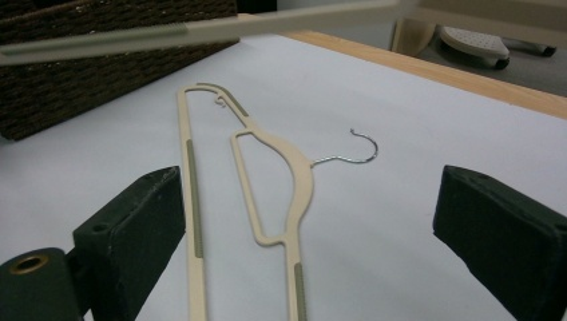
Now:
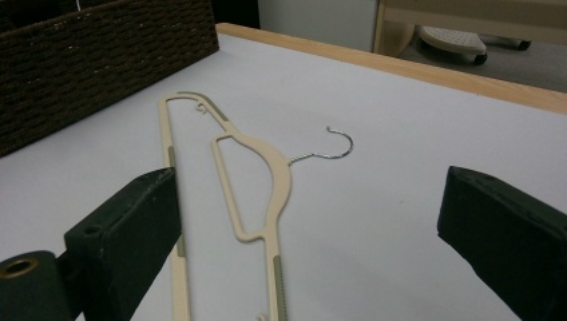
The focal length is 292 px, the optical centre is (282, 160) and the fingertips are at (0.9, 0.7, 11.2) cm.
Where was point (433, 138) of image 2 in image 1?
[463, 147]
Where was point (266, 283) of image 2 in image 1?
[286, 291]
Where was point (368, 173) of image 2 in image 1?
[393, 180]
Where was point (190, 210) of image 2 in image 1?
[208, 209]
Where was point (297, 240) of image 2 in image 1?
[319, 247]
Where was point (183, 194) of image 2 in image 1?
[202, 191]
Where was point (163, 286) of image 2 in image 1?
[180, 288]
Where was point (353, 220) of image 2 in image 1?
[377, 229]
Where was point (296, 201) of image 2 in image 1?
[318, 206]
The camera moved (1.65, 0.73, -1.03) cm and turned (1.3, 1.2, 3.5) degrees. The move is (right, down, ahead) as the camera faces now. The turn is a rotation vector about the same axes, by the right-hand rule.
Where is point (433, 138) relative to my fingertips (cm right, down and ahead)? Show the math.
Same point in image 1: (463, 147)
Lens distortion: small
Corrected for the turn = (463, 147) rotated by (-1.3, -1.2, -3.5) degrees = (454, 143)
Shift in x = 454 − 433 = 21 px
Pixels from centre = 454 − 282 = 172 px
Depth = (focal length × move right − pixels from centre × move ahead) / shift = (292 × 1.65 − 172 × (-1.03)) / 21 = (481.8 − (-177.16)) / 21 = 658.96 / 21 = 31.4 cm
Right of the camera ≈ 16.4 cm
Down from the camera ≈ -2.4 cm
From the fingertips = (right, down, depth) − fingertips = (16.4, -2.4, 31.4) − (0.9, 0.7, 11.2) = (15.5, -3.1, 20.2) cm
Would closing now pinch that exact spot? no
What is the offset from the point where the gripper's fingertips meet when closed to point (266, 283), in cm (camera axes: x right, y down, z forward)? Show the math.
Same point in image 1: (286, 291)
Lens distortion: small
Corrected for the turn = (286, 291) rotated by (-1.3, -1.2, -3.5) degrees = (288, 299)
Shift in x = 288 − 266 = 22 px
Pixels from centre = 288 − 282 = 6 px
Depth = (focal length × move right − pixels from centre × move ahead) / shift = (292 × 1.65 − 6 × (-1.03)) / 22 = (481.8 − (-6.18)) / 22 = 487.98 / 22 = 22.2 cm
Right of the camera ≈ -1.3 cm
Down from the camera ≈ 9.5 cm
From the fingertips = (right, down, depth) − fingertips = (-1.3, 9.5, 22.2) − (0.9, 0.7, 11.2) = (-2.2, 8.8, 11.0) cm
Would closing now pinch that exact spot? no
